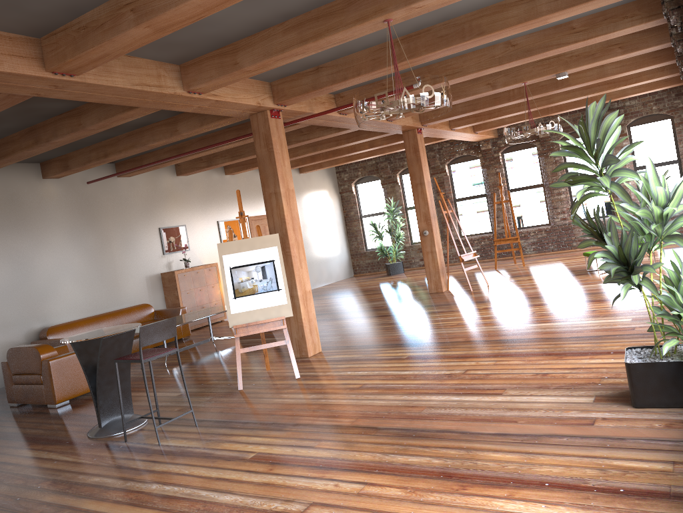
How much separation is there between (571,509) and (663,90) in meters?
12.6

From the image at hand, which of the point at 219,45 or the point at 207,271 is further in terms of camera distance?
the point at 207,271

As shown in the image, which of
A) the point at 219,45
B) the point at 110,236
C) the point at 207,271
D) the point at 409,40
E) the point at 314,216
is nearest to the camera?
the point at 219,45

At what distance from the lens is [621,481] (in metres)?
3.02

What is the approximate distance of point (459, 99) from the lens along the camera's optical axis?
899cm

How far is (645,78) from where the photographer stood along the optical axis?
33.6ft

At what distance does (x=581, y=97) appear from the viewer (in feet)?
35.8

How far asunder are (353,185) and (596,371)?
12929 millimetres

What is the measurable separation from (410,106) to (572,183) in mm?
1314

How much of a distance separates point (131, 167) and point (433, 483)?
9021 mm

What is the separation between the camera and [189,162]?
39.5 ft

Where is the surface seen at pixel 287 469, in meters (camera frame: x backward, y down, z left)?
(-3.90, 1.59, 0.36)

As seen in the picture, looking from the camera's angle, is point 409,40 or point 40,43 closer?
point 40,43

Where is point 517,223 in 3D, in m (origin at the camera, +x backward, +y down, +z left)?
(-15.14, -0.15, -4.50)

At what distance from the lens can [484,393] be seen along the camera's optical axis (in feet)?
15.7

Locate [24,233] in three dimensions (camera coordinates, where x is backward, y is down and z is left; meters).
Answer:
(-9.42, 0.07, 5.05)

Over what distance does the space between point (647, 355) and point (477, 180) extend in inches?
463

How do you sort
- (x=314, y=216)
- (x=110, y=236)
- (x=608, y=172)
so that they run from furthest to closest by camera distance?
(x=314, y=216) → (x=110, y=236) → (x=608, y=172)

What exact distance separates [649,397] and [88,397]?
20.0ft

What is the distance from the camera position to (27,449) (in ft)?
17.6

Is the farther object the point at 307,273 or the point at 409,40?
the point at 307,273

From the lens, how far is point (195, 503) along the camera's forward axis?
11.9 feet

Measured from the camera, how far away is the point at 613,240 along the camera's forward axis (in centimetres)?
386
